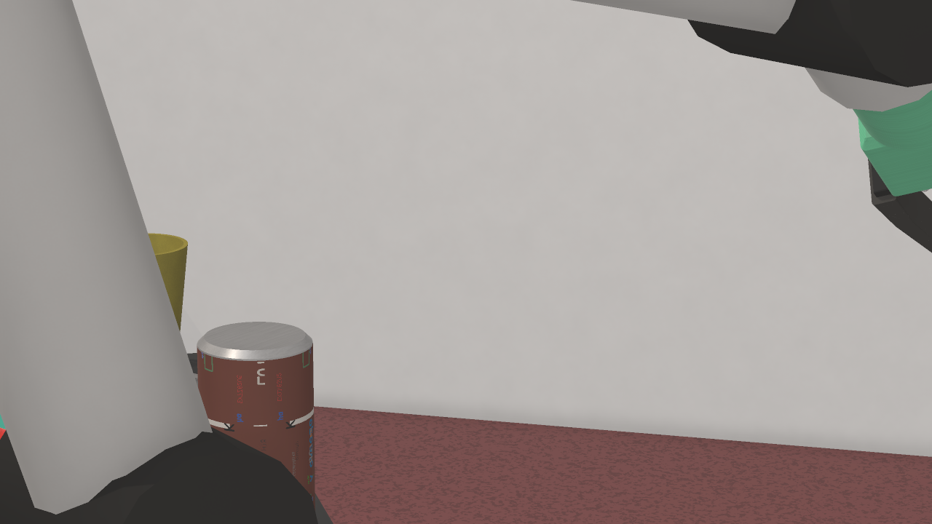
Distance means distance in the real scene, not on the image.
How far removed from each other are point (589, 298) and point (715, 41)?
303.5 cm

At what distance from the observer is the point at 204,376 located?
51.64 inches

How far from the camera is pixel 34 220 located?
0.82 meters

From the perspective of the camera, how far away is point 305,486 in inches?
52.39

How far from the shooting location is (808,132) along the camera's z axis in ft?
12.74

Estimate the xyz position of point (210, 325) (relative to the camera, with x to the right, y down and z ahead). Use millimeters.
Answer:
(-468, 116, 4235)

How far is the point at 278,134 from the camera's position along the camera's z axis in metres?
4.11

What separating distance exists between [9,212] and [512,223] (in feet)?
10.61

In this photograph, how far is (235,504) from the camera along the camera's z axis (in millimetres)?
881

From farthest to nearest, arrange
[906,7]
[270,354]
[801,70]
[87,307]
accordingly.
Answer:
[801,70]
[270,354]
[906,7]
[87,307]

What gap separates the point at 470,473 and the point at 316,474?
25.8 cm

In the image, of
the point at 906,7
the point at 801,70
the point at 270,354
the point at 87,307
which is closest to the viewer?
the point at 87,307

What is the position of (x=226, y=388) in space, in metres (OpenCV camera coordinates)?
(-0.135, 0.071, 1.301)

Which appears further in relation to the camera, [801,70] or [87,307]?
[801,70]

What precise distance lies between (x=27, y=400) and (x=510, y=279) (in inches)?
126.88

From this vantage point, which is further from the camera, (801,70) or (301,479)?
(801,70)

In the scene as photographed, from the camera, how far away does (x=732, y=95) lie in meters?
3.90

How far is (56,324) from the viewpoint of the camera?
33.16 inches

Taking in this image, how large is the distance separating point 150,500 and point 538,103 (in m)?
3.16

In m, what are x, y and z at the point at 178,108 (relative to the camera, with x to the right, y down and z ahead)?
(-0.514, -0.275, 4.146)

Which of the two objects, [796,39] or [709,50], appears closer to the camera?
[796,39]

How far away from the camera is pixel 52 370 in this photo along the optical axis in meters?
0.85

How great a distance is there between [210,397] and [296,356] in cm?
5.5
